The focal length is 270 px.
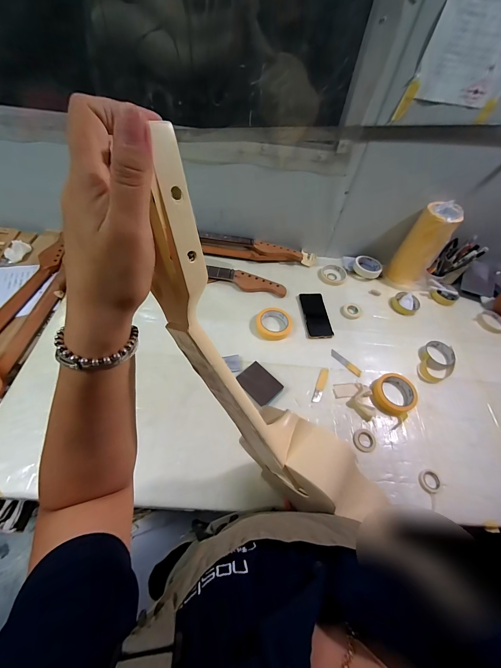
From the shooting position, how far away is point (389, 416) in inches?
25.55

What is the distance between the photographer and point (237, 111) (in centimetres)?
70.2

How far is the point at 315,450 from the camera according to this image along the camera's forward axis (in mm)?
323

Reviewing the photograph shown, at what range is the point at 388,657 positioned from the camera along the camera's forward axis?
0.517 ft

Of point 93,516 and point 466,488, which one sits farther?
point 466,488

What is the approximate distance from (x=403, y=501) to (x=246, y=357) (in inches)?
18.02

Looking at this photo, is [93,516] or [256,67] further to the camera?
[256,67]

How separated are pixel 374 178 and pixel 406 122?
0.19 metres

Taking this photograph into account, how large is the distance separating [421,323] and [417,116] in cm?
54.7

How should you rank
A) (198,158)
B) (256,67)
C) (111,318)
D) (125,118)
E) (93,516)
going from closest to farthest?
(125,118) < (111,318) < (93,516) < (256,67) < (198,158)

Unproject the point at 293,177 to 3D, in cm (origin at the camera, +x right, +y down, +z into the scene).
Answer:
(13.1, -47.6, 80.8)

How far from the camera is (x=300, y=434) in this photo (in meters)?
0.34

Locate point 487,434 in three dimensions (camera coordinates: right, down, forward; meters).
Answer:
(0.570, 0.241, 0.638)

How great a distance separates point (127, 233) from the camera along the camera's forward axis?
140 millimetres

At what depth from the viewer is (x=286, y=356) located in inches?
28.79

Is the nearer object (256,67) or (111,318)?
(111,318)

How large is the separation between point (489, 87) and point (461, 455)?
0.83 metres

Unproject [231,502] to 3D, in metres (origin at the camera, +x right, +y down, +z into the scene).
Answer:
(-0.038, 0.338, 0.538)

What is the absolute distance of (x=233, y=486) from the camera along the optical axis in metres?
0.55

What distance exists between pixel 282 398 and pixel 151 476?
326mm

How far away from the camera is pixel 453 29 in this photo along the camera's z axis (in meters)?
0.52

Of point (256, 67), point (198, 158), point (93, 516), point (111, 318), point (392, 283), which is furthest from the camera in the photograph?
point (392, 283)

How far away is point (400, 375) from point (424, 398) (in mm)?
77
